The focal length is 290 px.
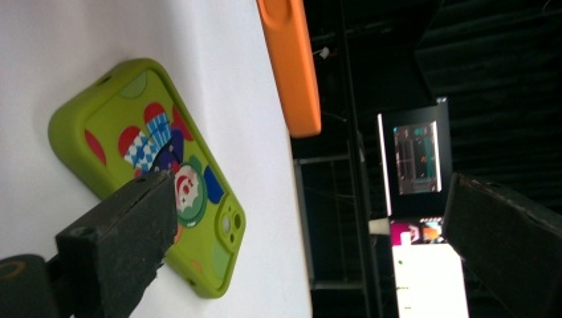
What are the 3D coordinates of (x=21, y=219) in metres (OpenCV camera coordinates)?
(-0.092, 0.021, 0.101)

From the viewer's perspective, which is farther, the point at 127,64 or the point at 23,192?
the point at 127,64

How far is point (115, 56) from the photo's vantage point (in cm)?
14.9

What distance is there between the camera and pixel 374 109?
155.4cm

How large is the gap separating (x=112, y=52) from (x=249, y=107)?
18.0cm

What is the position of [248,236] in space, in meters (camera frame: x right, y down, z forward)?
(-0.031, 0.075, 0.278)

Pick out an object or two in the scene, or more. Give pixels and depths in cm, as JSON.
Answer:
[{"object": "orange case", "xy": [292, 65], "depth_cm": 8.8}, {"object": "green case", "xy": [139, 133], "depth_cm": 14.4}]

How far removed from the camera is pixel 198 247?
0.181 metres

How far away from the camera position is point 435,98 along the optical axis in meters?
1.486

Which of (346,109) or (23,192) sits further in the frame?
(346,109)

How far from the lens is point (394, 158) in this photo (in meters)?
1.469

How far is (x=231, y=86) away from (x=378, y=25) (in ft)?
5.216

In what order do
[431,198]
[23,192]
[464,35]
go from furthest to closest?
[464,35], [431,198], [23,192]

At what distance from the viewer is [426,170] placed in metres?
1.443

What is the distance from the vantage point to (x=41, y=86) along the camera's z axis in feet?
0.369

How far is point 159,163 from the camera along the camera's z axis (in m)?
0.156

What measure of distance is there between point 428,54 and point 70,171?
187.8 centimetres

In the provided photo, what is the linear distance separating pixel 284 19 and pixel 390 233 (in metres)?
1.577
